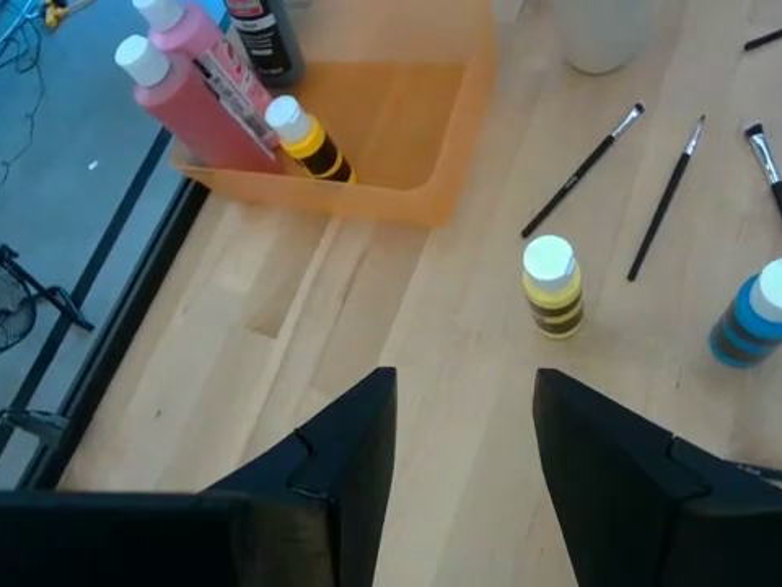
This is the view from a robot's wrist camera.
An arm moving in from the image's left side grabs the first object it reaches horizontally. Which is it, the blue bottle at (781, 294) or the yellow bottle at (553, 287)? The yellow bottle.
If the gripper and the yellow bottle at (553, 287) were listed in the camera's left-to-right order, would the yellow bottle at (553, 287) come first? No.
